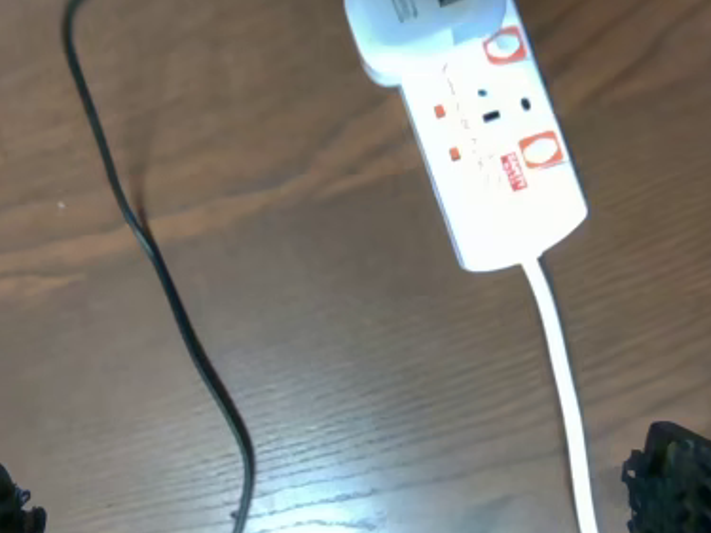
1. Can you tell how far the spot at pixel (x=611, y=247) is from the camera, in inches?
12.8
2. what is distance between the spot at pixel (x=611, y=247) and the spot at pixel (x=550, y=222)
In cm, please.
4.6
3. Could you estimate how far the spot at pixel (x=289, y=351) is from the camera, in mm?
333
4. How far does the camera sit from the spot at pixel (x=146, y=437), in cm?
33.7
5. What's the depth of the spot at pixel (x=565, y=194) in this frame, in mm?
305
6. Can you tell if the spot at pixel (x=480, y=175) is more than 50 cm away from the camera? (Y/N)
N
